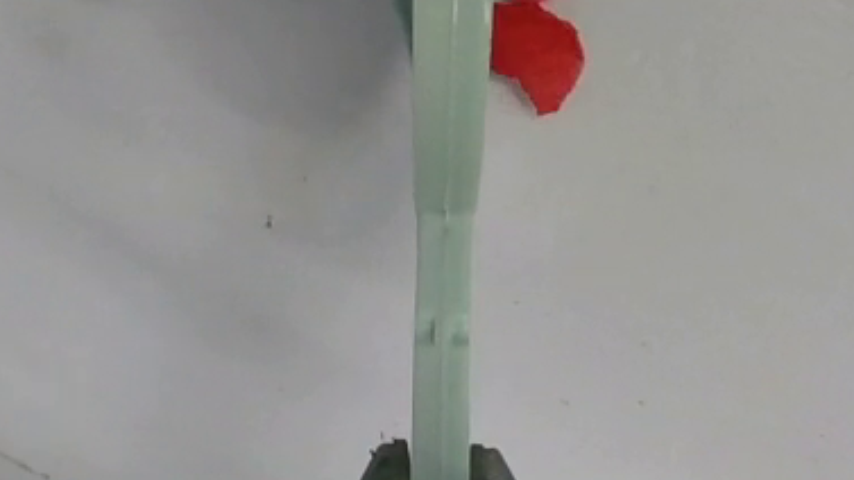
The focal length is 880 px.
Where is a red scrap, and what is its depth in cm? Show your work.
Pixel: (535, 50)
Endpoints: (513, 80), (554, 15)
Size in the image = sqrt((554 - 513)^2 + (80 - 15)^2) = 77 px
True size: about 1.9 cm
Distance = focal length * true size / size in the image = 880 * 1.9 / 77 = 21.7 cm
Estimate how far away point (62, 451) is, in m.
0.28
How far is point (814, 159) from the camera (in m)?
0.23
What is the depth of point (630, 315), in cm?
24.4
